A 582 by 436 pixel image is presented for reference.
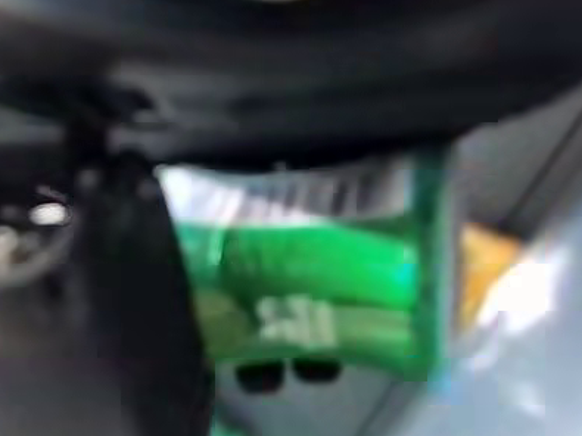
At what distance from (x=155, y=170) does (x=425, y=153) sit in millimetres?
48

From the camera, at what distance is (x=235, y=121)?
0.214 feet

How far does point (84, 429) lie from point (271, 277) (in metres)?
0.040

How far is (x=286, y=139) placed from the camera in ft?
0.234

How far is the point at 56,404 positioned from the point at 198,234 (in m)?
0.038

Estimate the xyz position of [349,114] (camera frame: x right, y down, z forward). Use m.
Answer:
(0.008, -0.014, 0.063)

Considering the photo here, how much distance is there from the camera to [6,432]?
64 mm

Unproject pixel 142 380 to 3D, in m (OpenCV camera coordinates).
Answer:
(-0.023, 0.026, 0.069)

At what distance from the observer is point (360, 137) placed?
71 millimetres

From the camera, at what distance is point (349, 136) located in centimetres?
7.0

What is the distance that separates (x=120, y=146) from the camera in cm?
6.9

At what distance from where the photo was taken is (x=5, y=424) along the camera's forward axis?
63 mm

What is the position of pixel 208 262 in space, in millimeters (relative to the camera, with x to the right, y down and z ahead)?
(-17, 9, 89)

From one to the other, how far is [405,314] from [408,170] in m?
0.029

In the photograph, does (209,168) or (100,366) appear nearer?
(100,366)

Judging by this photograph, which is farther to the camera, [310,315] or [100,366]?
[310,315]

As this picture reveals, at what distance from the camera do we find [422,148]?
0.081 metres

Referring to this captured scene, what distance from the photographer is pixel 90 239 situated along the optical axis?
0.198 ft

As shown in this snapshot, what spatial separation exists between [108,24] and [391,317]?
68 mm

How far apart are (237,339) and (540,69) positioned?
0.069 meters
